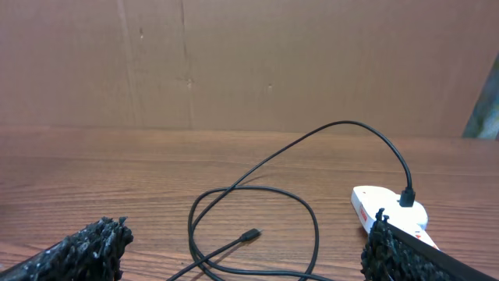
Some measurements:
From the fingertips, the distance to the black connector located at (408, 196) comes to 269 millimeters.
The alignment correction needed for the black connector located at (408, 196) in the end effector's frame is 184 millimeters right and 108 millimeters down.
